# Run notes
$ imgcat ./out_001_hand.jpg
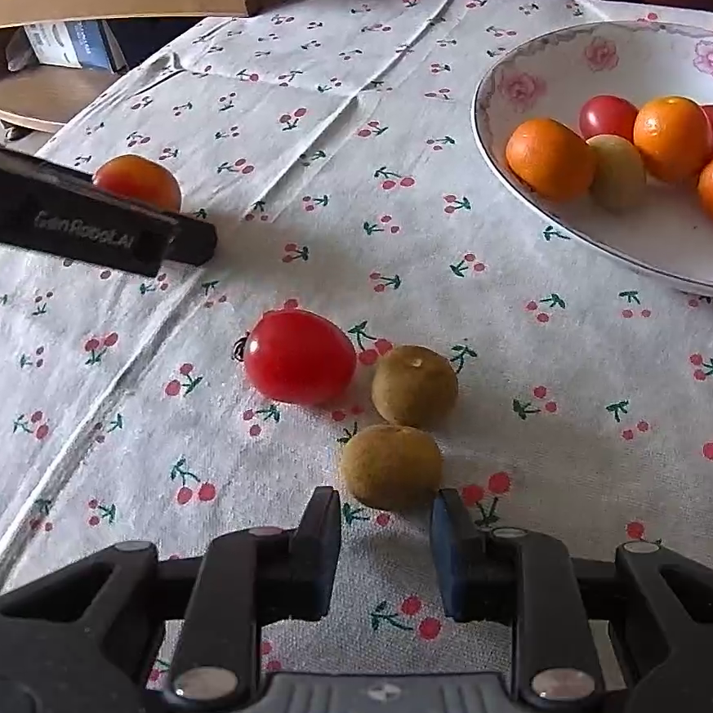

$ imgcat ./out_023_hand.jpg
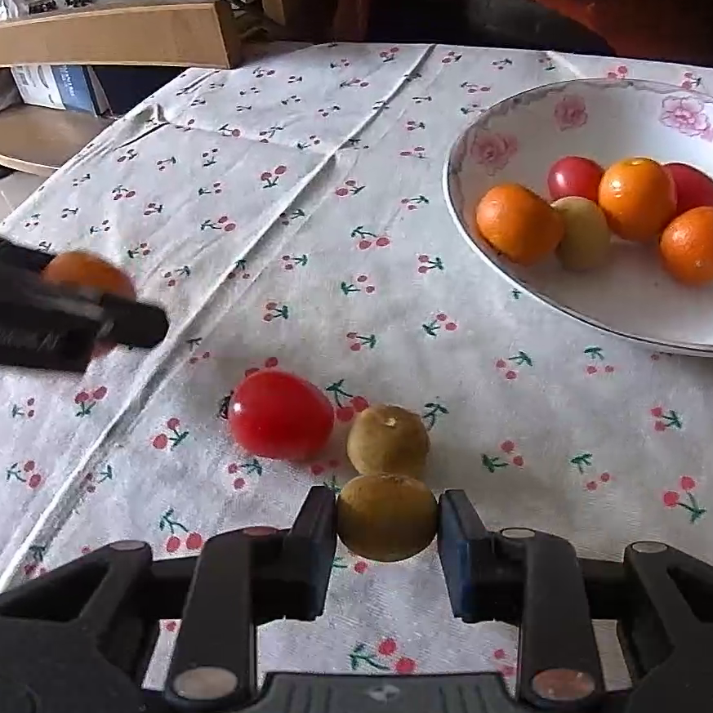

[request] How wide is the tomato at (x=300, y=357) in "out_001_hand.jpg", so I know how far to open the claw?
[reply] 0.035 m
